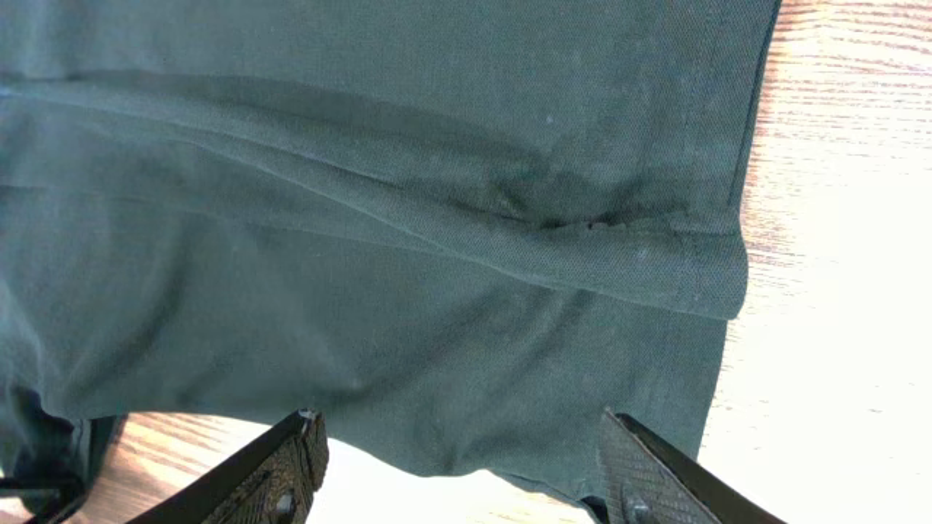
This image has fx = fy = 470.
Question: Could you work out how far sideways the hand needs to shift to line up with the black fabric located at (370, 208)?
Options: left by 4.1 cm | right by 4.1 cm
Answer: left by 4.1 cm

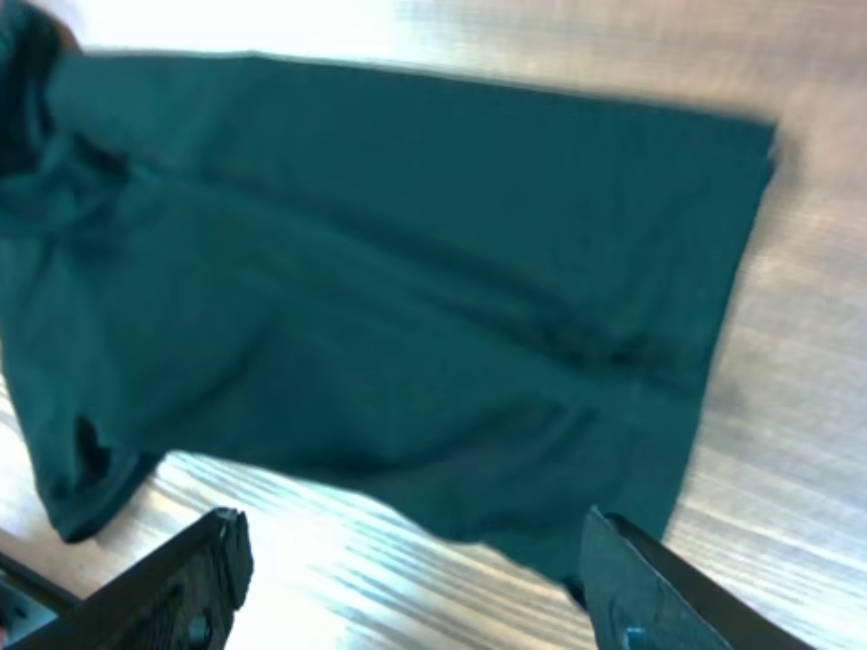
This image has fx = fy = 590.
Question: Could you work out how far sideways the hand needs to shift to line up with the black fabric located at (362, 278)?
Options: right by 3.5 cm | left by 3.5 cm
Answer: left by 3.5 cm

